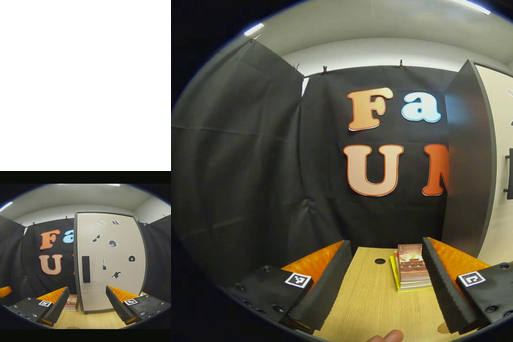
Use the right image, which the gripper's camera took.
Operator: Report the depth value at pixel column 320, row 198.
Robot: around 0.894 meters
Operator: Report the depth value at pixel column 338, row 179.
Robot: around 0.901 meters
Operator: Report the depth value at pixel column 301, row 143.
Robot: around 0.903 meters
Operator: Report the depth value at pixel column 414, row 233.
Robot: around 0.729 meters
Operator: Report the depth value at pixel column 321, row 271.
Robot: around 0.088 meters
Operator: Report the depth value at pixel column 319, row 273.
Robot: around 0.085 meters
